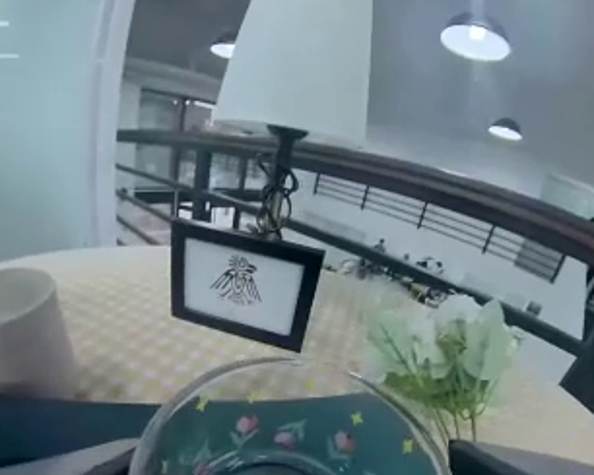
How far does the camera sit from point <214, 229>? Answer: 0.9 ft
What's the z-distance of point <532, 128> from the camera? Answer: 11.7 ft
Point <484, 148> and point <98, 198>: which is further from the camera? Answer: point <484, 148>
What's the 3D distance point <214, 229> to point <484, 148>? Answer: 17.3 ft
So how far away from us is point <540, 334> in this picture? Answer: 1.5 ft
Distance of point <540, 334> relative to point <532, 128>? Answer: 15.1 ft
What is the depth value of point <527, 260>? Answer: 13.3 ft
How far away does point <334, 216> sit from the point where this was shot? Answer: 20.2 ft
